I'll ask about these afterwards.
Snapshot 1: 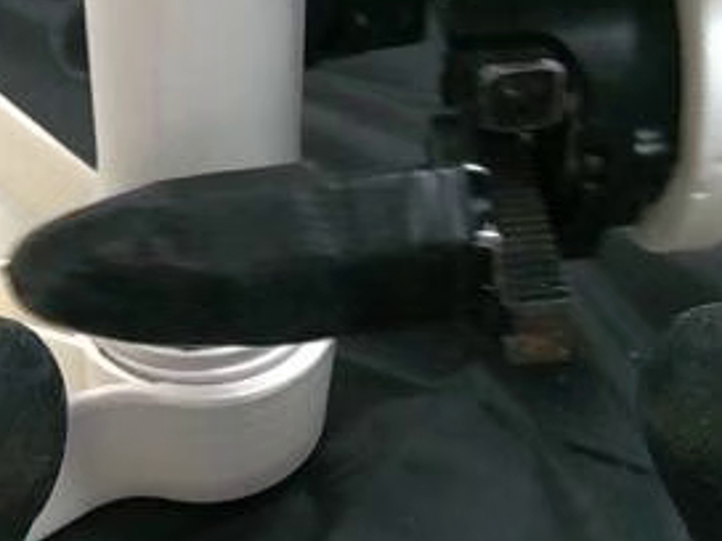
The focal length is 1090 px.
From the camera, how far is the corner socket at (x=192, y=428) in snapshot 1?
19.6 centimeters
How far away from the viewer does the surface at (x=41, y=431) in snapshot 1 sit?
9.4 centimeters
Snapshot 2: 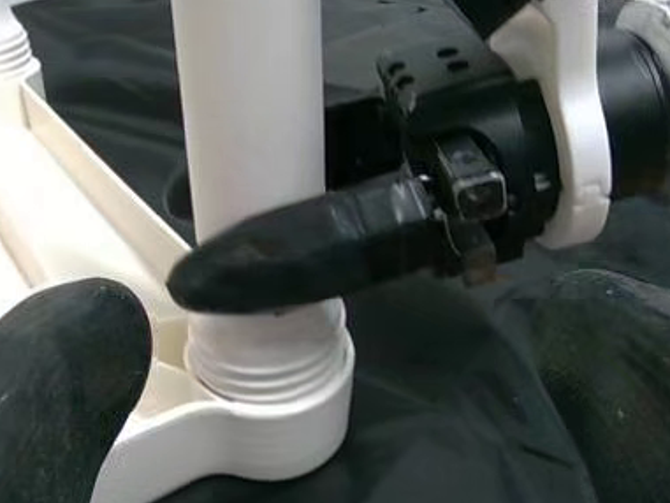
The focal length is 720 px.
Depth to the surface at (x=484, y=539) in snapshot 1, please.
21.2 centimeters
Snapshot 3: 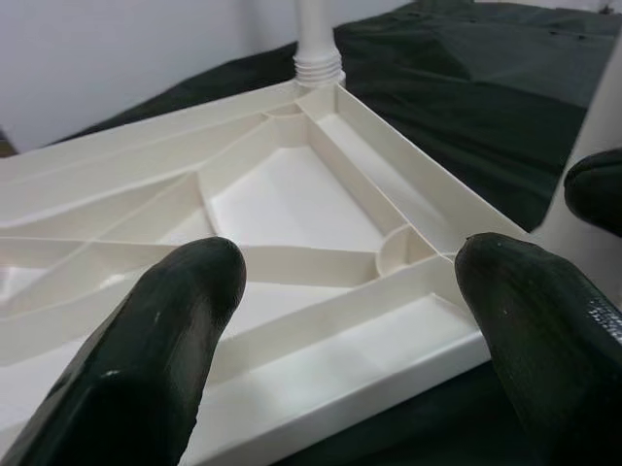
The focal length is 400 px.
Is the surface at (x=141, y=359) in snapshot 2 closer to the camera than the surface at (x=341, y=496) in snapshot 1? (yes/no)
yes
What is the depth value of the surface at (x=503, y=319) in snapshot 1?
15.9 centimeters
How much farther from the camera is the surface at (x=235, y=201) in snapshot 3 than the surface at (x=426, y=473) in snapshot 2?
7.3 centimeters
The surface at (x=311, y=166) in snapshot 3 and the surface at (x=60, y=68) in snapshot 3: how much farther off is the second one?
10.2 centimeters
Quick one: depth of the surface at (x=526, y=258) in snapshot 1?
15.8 centimeters
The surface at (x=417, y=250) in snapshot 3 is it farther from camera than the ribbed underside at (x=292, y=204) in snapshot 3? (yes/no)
no
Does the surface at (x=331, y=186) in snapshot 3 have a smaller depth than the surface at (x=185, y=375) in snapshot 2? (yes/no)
no
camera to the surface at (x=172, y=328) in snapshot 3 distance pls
6.4 centimeters
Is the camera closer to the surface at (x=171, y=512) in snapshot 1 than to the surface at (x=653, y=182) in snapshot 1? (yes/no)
no
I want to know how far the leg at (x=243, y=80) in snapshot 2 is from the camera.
16.7 centimeters
